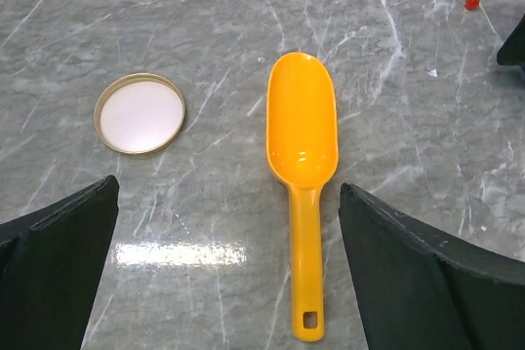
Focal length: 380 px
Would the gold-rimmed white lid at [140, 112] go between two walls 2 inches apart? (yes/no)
no
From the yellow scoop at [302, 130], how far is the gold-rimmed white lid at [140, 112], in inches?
It comes to 6.1 inches.
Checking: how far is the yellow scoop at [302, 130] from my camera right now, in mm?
Its depth is about 329 millimetres.
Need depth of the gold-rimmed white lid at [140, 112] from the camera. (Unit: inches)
The depth is 14.5 inches.
